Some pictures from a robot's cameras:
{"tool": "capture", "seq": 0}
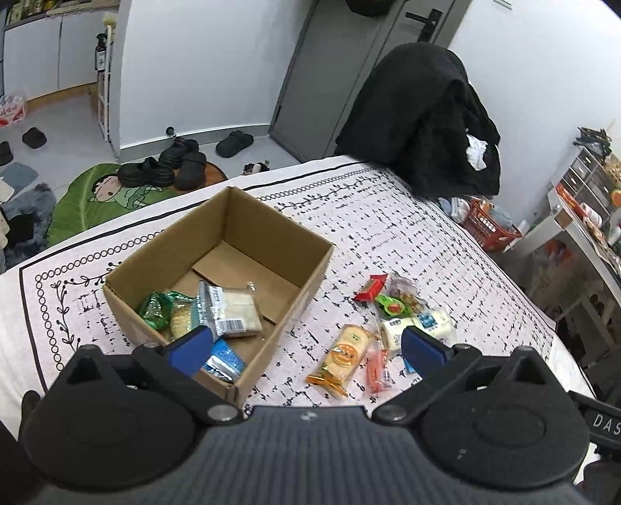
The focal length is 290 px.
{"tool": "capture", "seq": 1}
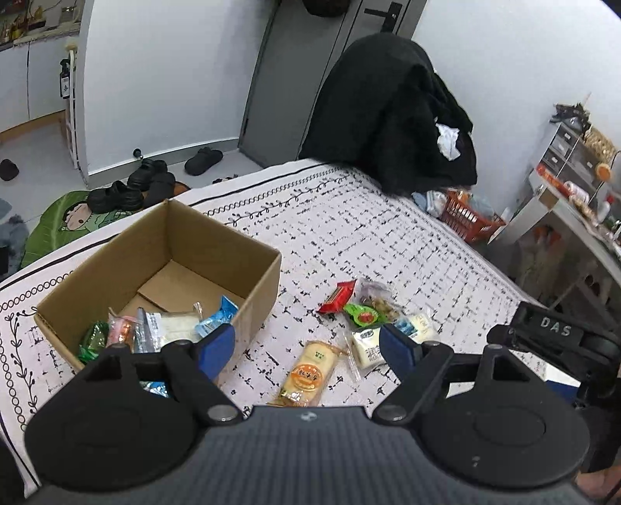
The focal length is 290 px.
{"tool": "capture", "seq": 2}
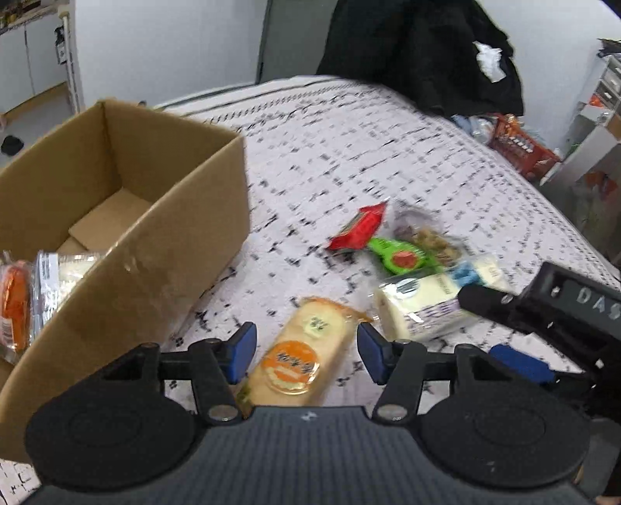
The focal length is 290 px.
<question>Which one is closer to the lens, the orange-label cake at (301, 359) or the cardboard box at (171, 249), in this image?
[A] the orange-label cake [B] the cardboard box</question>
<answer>[B]</answer>
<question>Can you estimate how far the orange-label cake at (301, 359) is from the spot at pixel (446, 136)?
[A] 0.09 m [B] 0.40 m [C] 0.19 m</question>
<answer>[B]</answer>
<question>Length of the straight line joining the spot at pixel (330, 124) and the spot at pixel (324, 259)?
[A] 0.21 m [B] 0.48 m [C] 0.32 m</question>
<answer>[A]</answer>
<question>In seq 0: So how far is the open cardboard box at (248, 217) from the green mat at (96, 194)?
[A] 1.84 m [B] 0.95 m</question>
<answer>[B]</answer>
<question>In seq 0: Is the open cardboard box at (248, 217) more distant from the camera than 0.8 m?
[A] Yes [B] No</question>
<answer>[B]</answer>
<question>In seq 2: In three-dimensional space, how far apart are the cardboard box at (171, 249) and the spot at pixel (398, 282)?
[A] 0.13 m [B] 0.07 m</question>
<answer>[A]</answer>
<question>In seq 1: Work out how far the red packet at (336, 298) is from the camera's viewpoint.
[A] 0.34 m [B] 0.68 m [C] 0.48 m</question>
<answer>[A]</answer>
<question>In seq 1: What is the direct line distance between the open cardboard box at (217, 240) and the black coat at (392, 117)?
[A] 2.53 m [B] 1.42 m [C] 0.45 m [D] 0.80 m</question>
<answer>[C]</answer>
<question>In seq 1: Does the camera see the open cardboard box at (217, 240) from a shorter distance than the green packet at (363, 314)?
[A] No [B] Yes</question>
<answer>[B]</answer>
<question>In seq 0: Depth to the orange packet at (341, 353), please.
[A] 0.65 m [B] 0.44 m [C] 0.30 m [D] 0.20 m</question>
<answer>[C]</answer>
